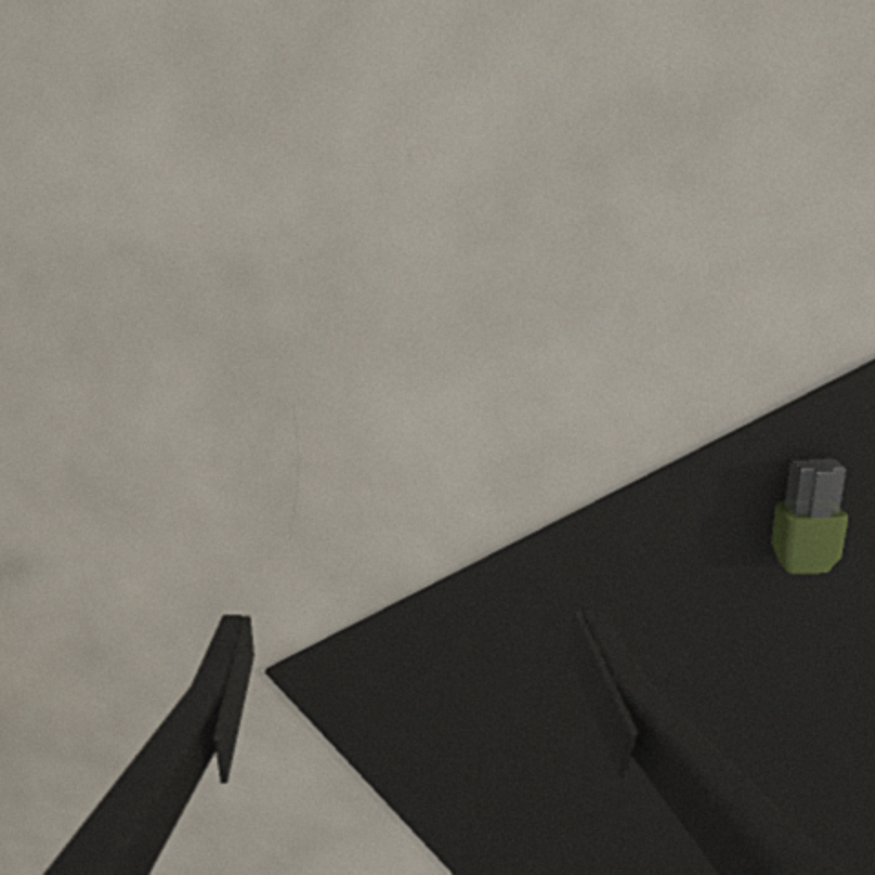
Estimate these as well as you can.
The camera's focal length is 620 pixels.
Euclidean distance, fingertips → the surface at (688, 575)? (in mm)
128 mm from the fingertips.

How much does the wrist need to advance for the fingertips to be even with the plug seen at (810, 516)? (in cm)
5.6 cm more.

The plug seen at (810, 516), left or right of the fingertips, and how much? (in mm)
Roughly 122 mm to the right.

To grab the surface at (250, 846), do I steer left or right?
Looks like left.

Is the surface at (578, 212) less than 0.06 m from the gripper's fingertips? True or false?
False

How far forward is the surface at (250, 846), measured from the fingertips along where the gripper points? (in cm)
Looks like 9.6 cm.

